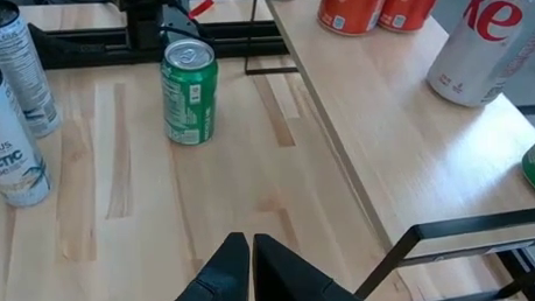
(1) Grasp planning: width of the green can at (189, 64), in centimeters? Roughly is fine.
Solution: The estimated width of the green can at (189, 64) is 6 centimeters.
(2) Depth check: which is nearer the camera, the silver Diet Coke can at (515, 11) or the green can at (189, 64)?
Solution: Between the silver Diet Coke can at (515, 11) and the green can at (189, 64), the one that comes first in depth is the silver Diet Coke can.
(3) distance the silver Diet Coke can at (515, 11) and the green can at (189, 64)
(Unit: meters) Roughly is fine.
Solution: The direct distance between the silver Diet Coke can at (515, 11) and the green can at (189, 64) works out to 0.29 meters.
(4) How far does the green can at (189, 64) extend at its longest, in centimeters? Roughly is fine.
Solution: From one end to the other, the green can at (189, 64) is roughly 12 centimeters.
